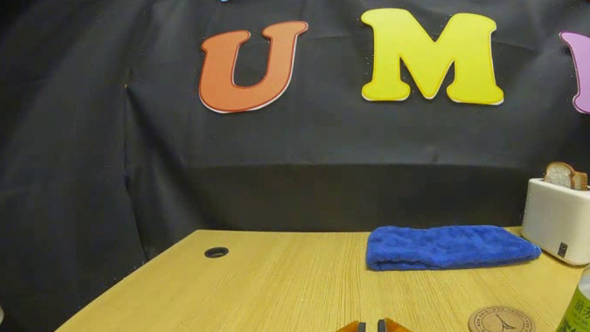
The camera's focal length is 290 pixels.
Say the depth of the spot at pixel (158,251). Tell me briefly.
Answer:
About 764 millimetres from the camera.
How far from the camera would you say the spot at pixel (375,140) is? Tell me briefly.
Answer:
Somewhere near 599 millimetres.
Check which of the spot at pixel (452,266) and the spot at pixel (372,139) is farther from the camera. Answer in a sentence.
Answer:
The spot at pixel (372,139), it's more distant.
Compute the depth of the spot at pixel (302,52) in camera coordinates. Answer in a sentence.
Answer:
I'd estimate 658 millimetres.
